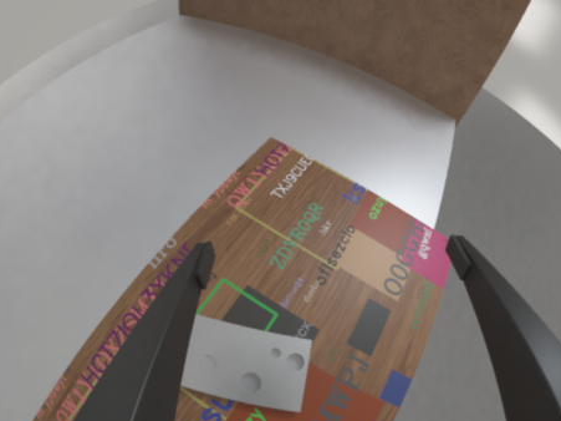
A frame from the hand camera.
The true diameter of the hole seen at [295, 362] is 21 millimeters.
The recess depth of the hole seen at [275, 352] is 6 millimeters.
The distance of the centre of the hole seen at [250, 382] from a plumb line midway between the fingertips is 57 millimeters.
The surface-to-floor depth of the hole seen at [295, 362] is 9 millimeters.
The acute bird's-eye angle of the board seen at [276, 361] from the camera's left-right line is 11°.
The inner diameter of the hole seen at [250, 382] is 23 millimeters.
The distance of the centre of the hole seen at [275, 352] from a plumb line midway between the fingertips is 15 millimeters.
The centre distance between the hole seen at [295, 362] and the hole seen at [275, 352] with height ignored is 24 millimeters.
